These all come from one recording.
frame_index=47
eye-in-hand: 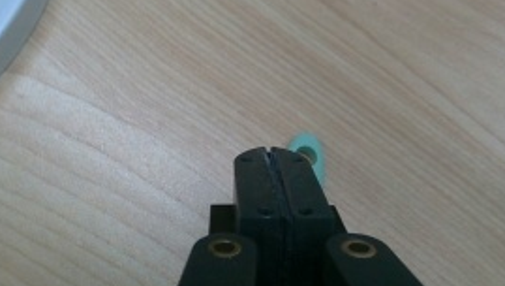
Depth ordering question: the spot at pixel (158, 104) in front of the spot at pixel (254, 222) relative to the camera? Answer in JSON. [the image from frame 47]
{"estimate": false}

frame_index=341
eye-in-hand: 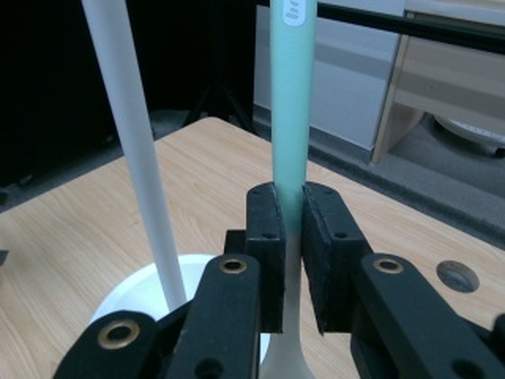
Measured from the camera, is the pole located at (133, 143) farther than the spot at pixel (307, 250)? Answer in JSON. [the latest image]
{"estimate": true}

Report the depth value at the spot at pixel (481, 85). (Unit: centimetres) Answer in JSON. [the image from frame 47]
{"estimate_cm": 16.5}

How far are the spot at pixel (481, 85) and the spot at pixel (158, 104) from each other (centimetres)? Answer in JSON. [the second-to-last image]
{"estimate_cm": 12.6}

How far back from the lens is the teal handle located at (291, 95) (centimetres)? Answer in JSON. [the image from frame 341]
{"estimate_cm": 8.7}

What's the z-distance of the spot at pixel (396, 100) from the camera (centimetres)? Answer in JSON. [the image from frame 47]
{"estimate_cm": 15.8}

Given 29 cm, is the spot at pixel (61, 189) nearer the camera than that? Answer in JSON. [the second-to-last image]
{"estimate": true}

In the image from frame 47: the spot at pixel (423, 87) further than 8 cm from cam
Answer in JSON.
{"estimate": true}

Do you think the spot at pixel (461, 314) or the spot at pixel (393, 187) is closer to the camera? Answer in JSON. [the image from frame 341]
{"estimate": "spot at pixel (461, 314)"}

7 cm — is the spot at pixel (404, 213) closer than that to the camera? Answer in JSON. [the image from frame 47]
{"estimate": false}

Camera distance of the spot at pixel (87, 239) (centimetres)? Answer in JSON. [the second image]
{"estimate_cm": 47.9}

